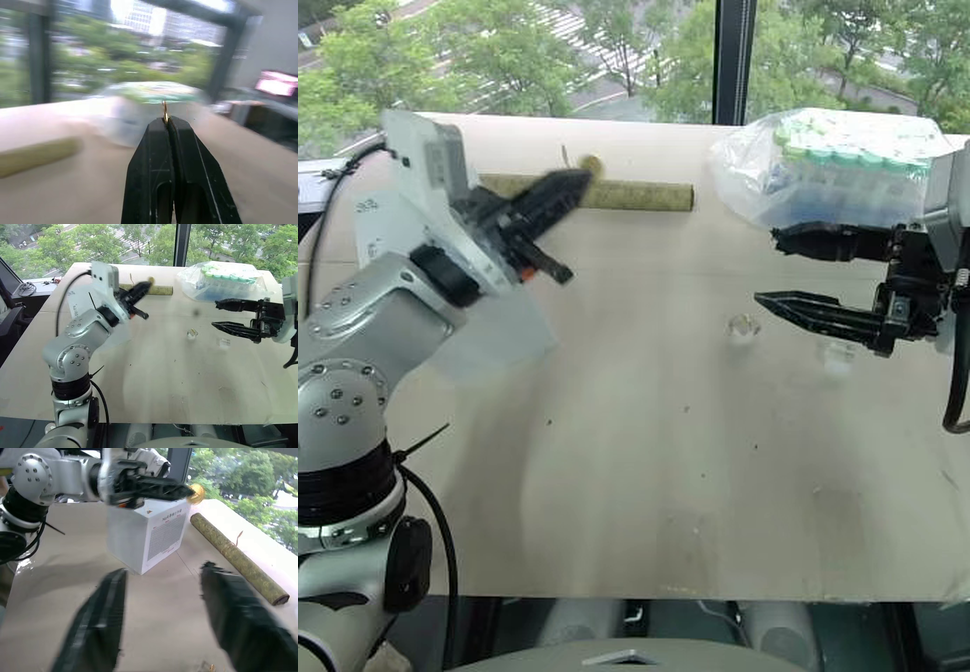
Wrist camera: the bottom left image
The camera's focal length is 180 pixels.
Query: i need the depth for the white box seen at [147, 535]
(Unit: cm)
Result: 35.9 cm
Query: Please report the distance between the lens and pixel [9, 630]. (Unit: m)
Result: 0.297 m
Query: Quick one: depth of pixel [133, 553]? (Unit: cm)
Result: 40.3 cm
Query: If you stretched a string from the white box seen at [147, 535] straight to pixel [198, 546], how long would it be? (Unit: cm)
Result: 23.2 cm
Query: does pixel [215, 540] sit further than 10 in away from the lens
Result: yes
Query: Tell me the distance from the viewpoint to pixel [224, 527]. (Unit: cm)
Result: 64.2 cm
